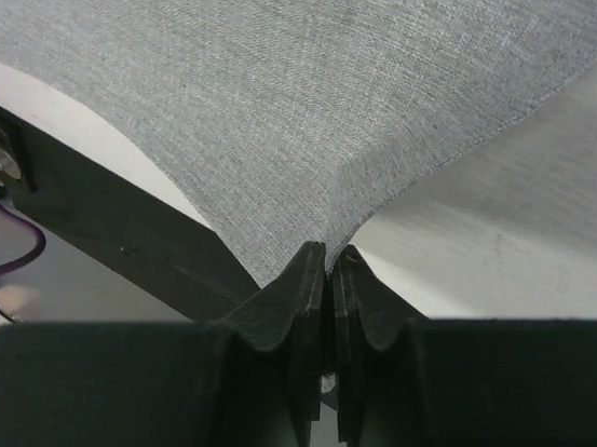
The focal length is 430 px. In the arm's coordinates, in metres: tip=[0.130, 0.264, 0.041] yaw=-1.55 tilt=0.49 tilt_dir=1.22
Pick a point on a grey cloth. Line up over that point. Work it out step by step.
Grey cloth: pixel (296, 71)
Spot straight below the gripper: (353, 195)
Offset right in the image ~ -0.030 m
Offset up in the image ~ 0.042 m
Image right, in the arm's axes = (cos(yaw), sin(yaw)) = (cos(-1.55), sin(-1.55)) = (0.021, -1.000)
Image up, in the arm's axes = (-sin(yaw), cos(yaw)) = (1.000, 0.021)
Move = offset right * image right + offset up * image up = -0.030 * (0.021, -1.000) + 0.042 * (1.000, 0.021) = (0.041, 0.031) m
Target = tip + move = (0.130, 0.264) + (0.041, 0.031) = (0.171, 0.295) m
Length of the move = sqrt(0.041**2 + 0.031**2) = 0.051 m
Lined up already (within 0.02 m)? 0.051 >= 0.02, so no
